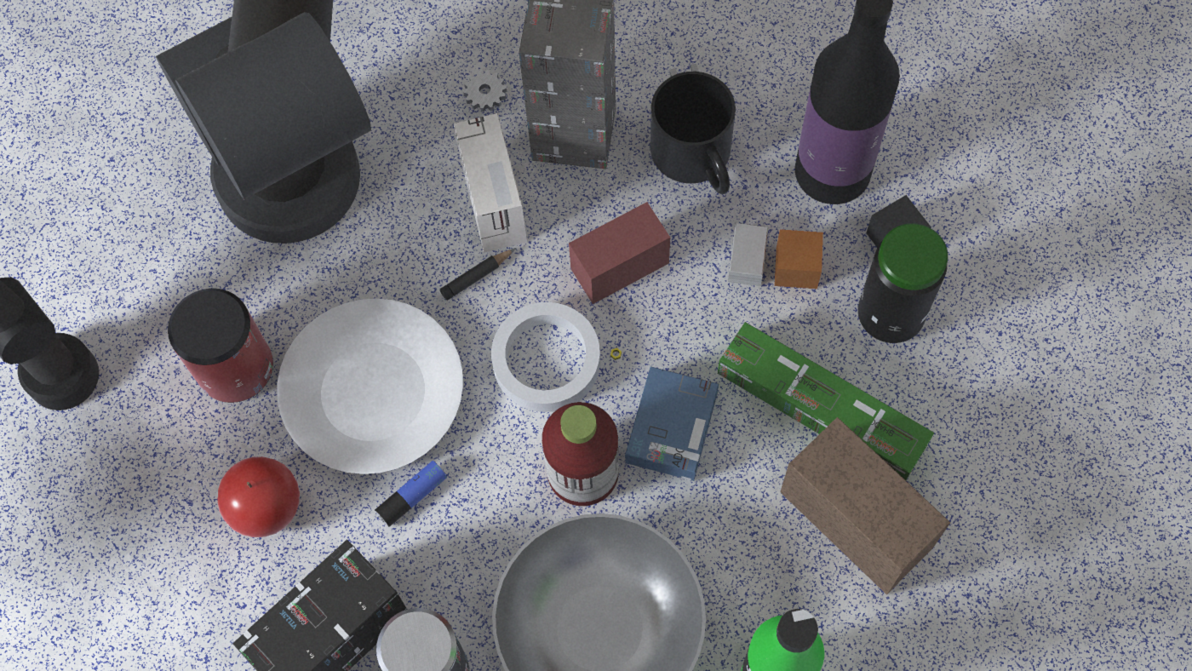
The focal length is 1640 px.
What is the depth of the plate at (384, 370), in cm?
153.4
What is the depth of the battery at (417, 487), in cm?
149.3
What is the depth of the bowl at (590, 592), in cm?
143.3
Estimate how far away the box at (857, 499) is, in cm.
138.5
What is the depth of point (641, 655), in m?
1.45
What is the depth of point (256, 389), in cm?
154.5
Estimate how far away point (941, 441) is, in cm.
152.6
